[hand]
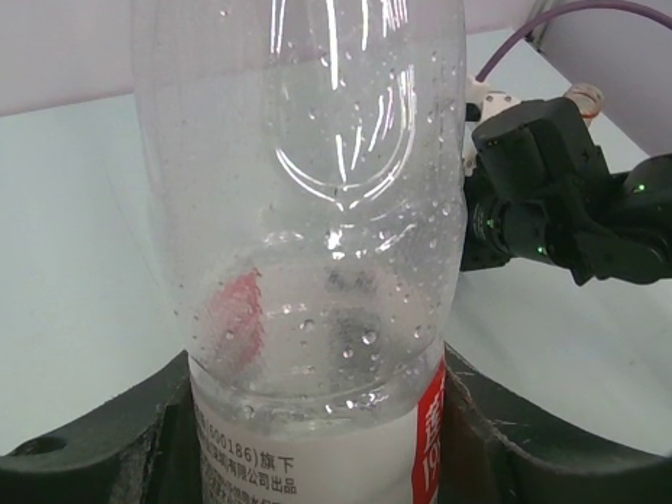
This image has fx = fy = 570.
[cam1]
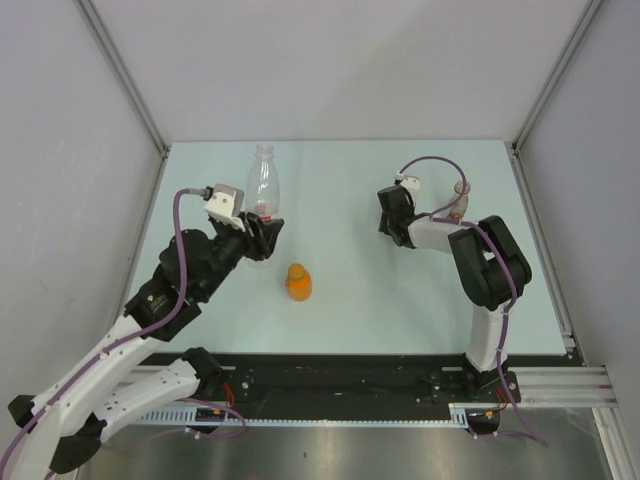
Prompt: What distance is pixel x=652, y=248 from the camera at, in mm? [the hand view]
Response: 360

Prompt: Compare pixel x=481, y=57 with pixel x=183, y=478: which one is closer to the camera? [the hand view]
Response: pixel x=183, y=478

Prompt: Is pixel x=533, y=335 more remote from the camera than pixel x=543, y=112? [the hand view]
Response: yes

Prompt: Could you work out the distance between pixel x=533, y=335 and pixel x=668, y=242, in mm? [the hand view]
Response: 227

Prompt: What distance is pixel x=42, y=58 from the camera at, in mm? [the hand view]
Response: 623

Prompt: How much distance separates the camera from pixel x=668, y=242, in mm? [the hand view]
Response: 356

